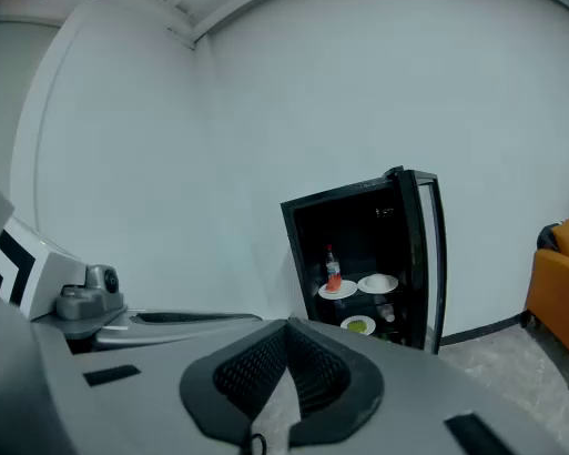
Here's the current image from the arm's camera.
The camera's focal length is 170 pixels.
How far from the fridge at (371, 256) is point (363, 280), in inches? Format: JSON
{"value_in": 6.3}
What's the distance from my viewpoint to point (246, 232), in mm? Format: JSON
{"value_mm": 999}
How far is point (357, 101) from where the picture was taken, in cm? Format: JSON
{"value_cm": 68.7}
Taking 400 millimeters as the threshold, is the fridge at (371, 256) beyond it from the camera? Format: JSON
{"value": true}
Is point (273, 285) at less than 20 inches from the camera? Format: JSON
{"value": false}
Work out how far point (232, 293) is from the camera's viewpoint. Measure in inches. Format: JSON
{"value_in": 37.8}
